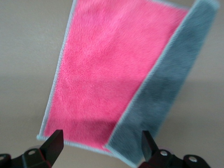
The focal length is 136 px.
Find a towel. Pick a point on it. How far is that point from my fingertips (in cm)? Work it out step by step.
Where the fingertips would meet: at (103, 133), depth ~ 16.4 cm
Towel: at (112, 70), depth ~ 19.9 cm
Ahead = object depth - fingertip depth = 19.9 - 16.4 = 3.5 cm
Right of the fingertips ~ 1.0 cm
Down from the fingertips ~ -8.1 cm
Straight-line distance = sqrt(ahead**2 + right**2 + down**2) = sqrt(3.5**2 + 1.0**2 + (-8.1)**2) = 8.9 cm
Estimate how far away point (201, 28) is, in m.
0.181
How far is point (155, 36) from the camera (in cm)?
19.1
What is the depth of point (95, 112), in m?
0.208
